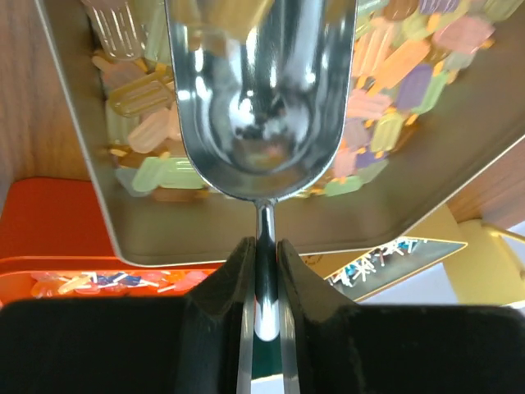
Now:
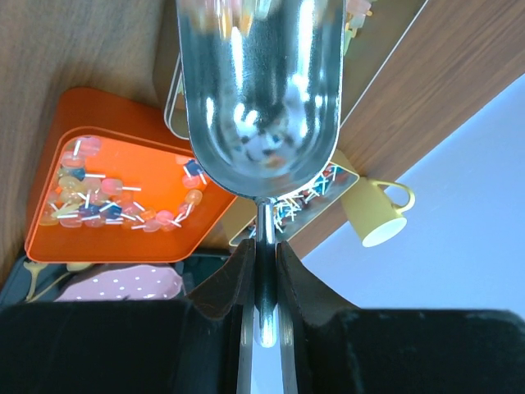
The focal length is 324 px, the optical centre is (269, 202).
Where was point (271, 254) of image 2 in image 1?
on the gripper
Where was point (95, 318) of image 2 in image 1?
on the gripper
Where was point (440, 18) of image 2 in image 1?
out of view
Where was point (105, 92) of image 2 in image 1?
[66, 179]
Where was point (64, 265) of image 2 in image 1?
hidden
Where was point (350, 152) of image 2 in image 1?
[457, 198]
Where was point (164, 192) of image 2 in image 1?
hidden
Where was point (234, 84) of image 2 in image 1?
moved
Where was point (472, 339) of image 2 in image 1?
on the gripper
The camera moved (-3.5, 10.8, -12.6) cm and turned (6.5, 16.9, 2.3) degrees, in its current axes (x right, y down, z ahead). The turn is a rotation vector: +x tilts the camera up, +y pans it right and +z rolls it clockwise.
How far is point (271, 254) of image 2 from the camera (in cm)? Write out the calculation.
Same point in image 1: it moves with the camera, so can't triangulate
Depth by eye: about 12.3 cm
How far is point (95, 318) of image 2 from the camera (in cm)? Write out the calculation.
Same point in image 1: it moves with the camera, so can't triangulate
Depth by eye: about 3.3 cm
